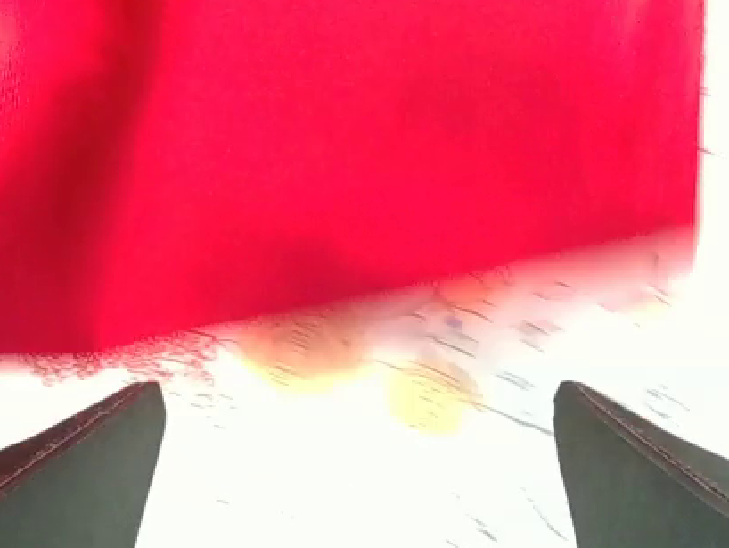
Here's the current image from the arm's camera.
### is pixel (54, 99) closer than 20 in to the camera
yes

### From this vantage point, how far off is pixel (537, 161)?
Looks like 157 mm.

